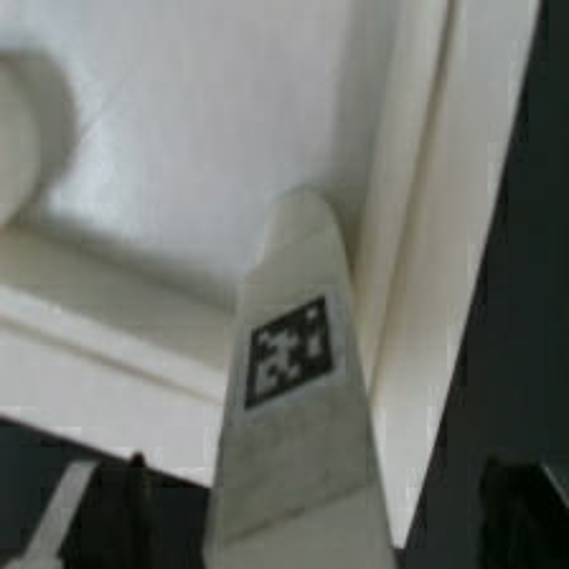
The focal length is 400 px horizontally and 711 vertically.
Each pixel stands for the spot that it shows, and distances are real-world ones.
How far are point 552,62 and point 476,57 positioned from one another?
0.166 feet

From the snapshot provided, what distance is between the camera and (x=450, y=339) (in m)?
0.13

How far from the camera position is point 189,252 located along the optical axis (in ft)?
0.51

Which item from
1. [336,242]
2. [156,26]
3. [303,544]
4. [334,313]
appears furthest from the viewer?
[156,26]

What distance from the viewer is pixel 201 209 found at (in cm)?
15.3

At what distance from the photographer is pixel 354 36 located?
0.450ft

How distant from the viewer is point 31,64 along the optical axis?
0.14 m

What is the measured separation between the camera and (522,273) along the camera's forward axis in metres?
0.16

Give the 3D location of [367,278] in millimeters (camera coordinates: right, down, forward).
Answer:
(26, 0, 134)

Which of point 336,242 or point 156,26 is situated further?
point 156,26

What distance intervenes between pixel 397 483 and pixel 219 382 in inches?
2.61

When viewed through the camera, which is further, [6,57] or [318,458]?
[6,57]

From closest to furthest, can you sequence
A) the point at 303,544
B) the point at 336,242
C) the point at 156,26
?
1. the point at 303,544
2. the point at 336,242
3. the point at 156,26

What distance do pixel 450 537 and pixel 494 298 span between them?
69mm

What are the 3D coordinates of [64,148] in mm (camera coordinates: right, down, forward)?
(-82, -27, 148)

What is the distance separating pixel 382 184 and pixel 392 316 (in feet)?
0.08

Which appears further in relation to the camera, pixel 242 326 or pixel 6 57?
pixel 6 57

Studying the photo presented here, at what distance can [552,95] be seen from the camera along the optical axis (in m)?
0.14

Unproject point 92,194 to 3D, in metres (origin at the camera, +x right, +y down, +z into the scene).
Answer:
(-0.074, -0.018, 0.152)

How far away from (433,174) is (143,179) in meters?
0.10

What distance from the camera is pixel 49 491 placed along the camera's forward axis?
18.6 cm

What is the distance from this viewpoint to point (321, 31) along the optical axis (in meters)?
0.14

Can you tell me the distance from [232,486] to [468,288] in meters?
0.09
